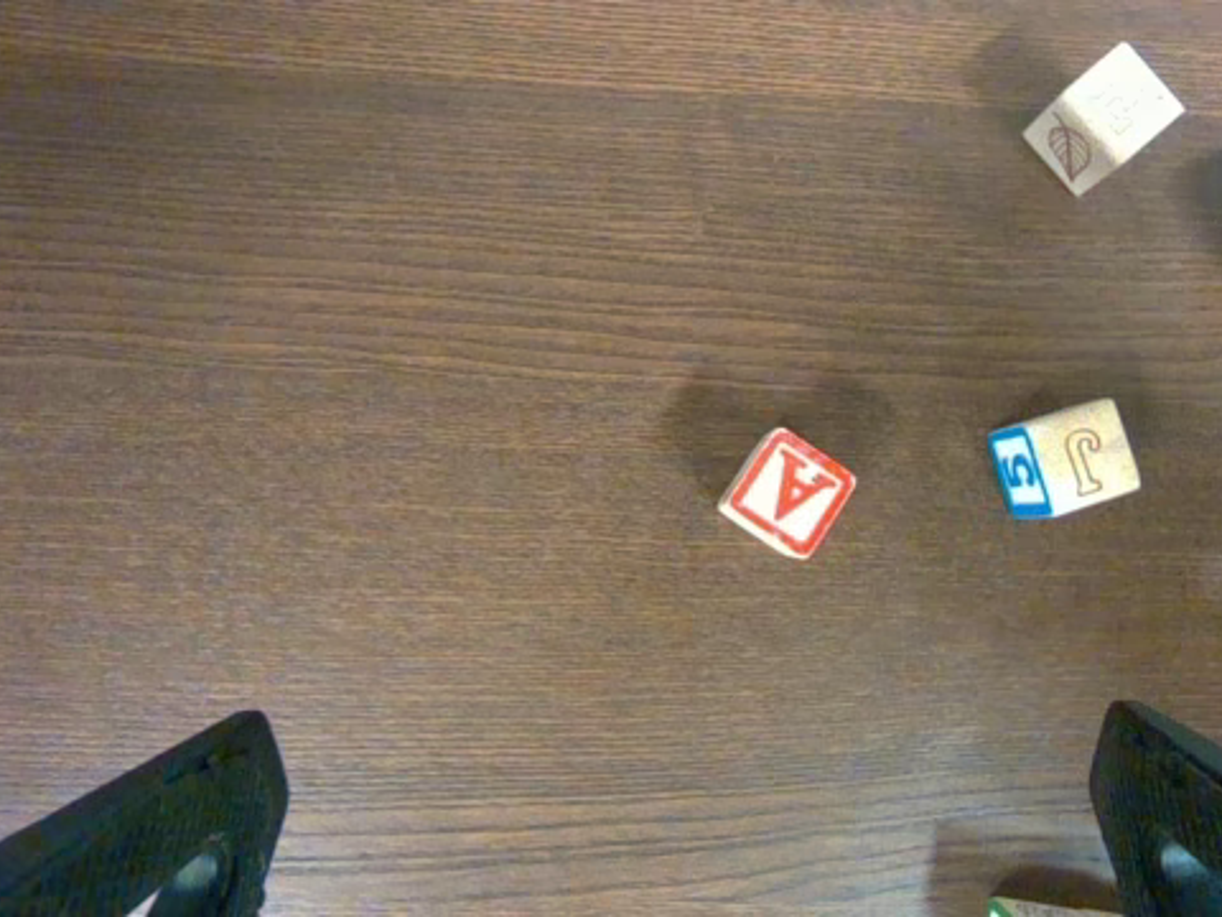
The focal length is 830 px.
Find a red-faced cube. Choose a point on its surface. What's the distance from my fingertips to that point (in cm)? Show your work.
Where the fingertips would meet: at (685, 753), depth ≈ 9.5 cm
Red-faced cube: at (785, 497), depth ≈ 25.0 cm
Forward = object depth - fingertip depth = 25.0 - 9.5 = 15.5 cm
Right of the fingertips ≈ 2.8 cm
Down from the fingertips ≈ -2.3 cm
Straight-line distance = sqrt(forward^2 + right^2 + down^2) = sqrt(15.5^2 + 2.8^2 + (-2.3)^2) = 15.9 cm
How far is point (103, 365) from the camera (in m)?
0.272
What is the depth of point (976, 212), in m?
0.295
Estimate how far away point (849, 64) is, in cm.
29.7
